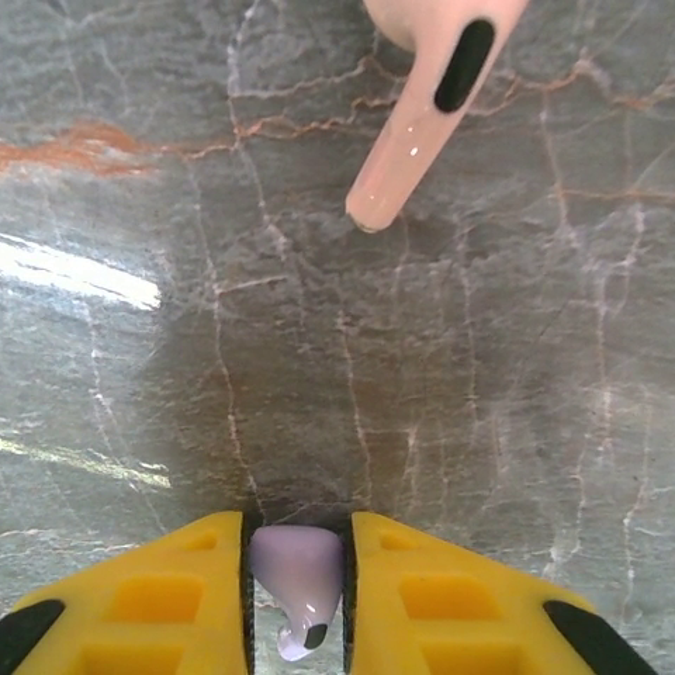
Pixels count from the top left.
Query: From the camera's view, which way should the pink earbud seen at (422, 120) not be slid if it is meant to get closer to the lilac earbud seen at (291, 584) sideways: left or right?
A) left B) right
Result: B) right
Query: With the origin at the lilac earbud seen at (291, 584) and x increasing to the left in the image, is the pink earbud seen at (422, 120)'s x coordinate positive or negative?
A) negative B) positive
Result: A) negative
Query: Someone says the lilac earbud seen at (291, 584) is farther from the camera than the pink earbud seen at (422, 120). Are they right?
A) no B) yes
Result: B) yes
